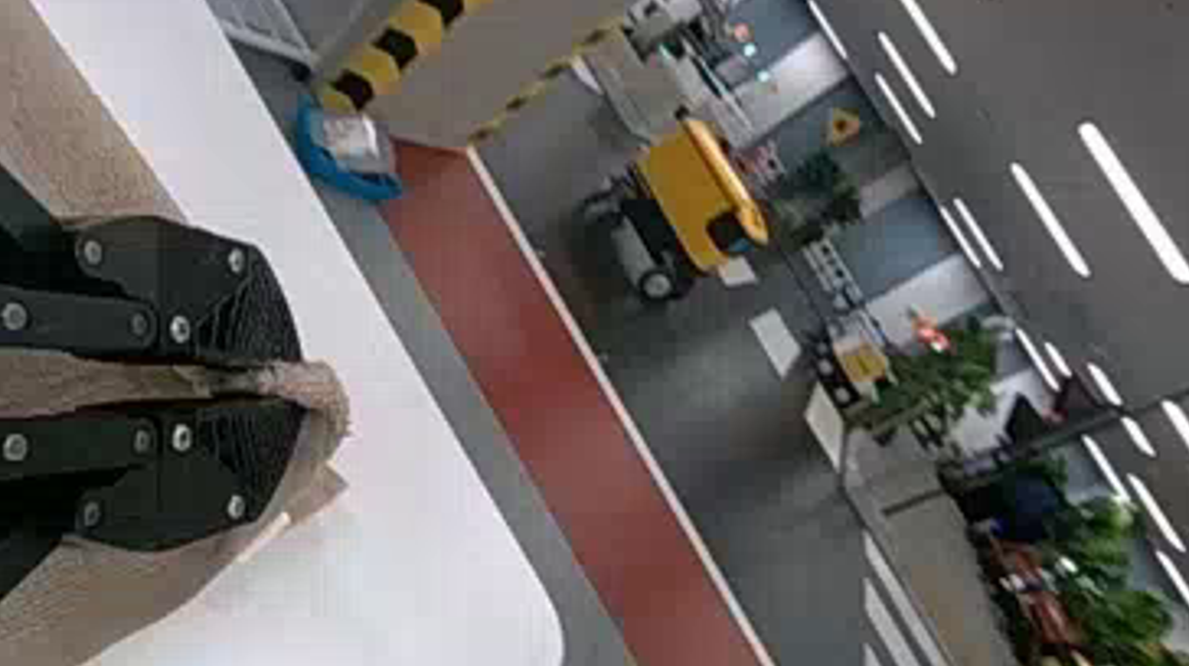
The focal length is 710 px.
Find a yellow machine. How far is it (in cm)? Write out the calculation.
Pixel: (677, 210)
Opposite edges: (639, 160), (714, 267)
Span in pixels = √((714 − 639)² + (267 − 160)²) = 131 px
Real span ≈ 71.7 cm
Depth = focal length × real span ÷ span in pixels = 710 × 71.7 ÷ 131 = 388.6 cm
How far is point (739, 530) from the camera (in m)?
3.390
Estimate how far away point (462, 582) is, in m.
0.383
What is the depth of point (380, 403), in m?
0.406
